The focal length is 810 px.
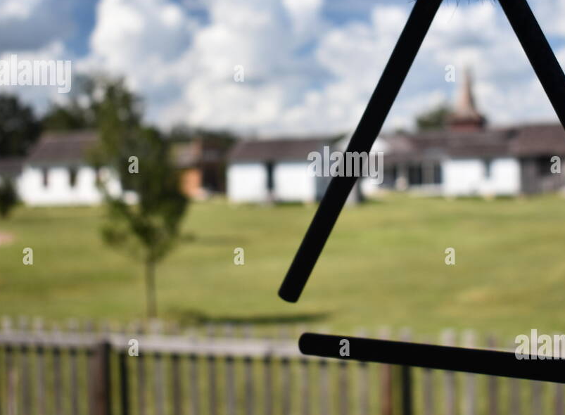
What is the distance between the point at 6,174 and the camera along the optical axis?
5127 cm

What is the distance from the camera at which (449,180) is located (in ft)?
135

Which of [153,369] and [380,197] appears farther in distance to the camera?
[380,197]

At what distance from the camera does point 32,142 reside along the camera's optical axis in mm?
65264

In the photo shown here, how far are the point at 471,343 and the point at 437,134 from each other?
141 ft

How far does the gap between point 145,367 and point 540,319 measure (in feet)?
25.6

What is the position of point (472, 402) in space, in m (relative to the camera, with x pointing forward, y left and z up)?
(5.96, -1.42, -1.46)

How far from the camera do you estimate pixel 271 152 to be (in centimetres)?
4180

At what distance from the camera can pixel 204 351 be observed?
650 centimetres

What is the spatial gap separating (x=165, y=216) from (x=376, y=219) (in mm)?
17291

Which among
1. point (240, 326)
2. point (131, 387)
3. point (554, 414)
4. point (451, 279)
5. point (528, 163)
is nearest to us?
point (554, 414)

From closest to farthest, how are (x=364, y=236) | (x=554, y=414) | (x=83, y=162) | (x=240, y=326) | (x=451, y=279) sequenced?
1. (x=554, y=414)
2. (x=240, y=326)
3. (x=451, y=279)
4. (x=364, y=236)
5. (x=83, y=162)

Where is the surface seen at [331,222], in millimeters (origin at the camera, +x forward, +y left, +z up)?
(1378, -83, -26)

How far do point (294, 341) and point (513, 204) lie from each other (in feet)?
88.3

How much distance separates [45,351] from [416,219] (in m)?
23.1

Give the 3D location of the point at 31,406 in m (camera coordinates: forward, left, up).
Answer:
(7.02, 2.11, -1.68)

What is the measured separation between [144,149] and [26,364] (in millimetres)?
6010

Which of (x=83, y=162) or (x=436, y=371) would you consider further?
(x=83, y=162)

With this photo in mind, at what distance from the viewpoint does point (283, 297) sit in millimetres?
1404

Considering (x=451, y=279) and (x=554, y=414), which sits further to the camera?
(x=451, y=279)

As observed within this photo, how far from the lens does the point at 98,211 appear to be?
3832 centimetres

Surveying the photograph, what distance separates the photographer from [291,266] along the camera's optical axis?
1.41 meters

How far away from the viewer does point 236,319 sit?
14.0 meters
